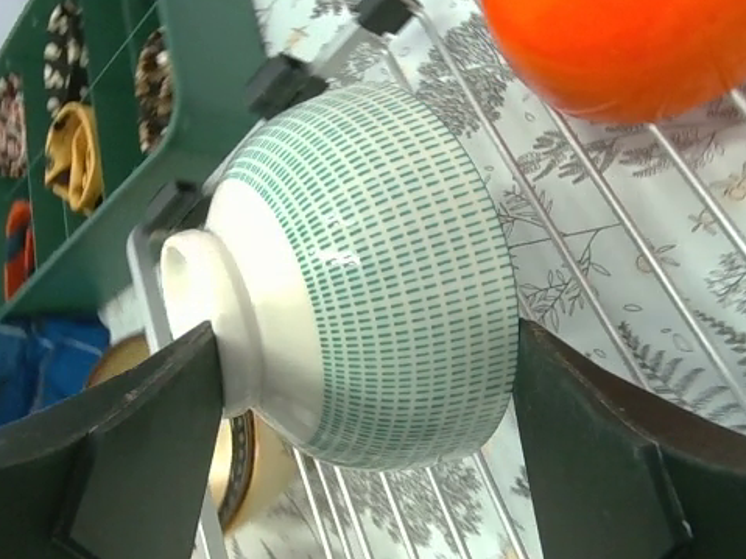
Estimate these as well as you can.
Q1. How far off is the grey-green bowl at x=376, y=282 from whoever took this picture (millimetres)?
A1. 129 millimetres

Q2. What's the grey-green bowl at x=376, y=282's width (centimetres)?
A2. 7.3 centimetres

